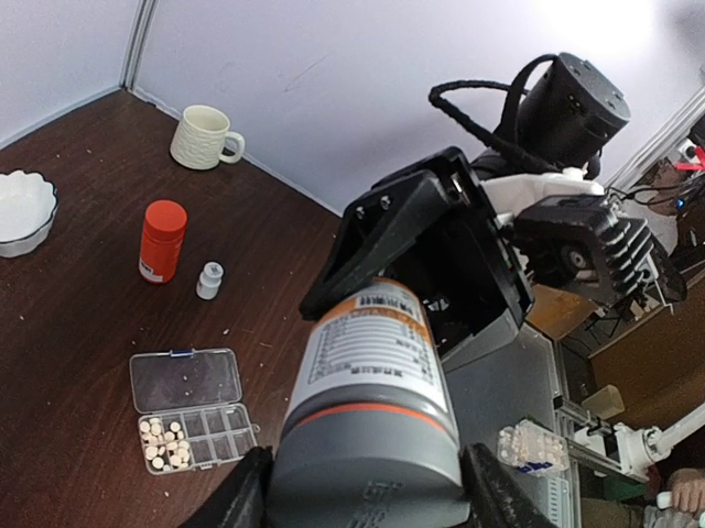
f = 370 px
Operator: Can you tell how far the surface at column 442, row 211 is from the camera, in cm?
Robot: Around 16.2 centimeters
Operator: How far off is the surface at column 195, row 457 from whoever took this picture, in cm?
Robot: Around 33.8 centimeters
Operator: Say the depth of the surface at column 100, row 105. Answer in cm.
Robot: Around 57.8 centimeters
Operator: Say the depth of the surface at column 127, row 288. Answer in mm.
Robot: Around 418 millimeters
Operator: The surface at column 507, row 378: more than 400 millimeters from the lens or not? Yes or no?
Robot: Yes
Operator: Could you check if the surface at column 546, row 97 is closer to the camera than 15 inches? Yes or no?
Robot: Yes
